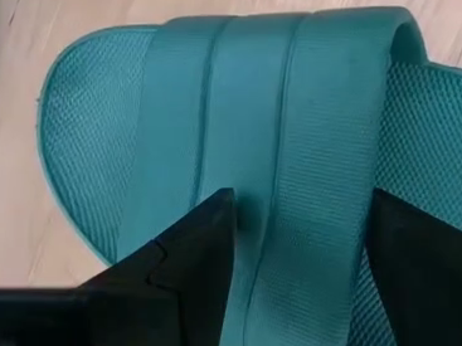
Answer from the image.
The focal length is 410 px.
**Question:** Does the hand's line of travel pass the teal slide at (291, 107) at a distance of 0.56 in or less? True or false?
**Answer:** false

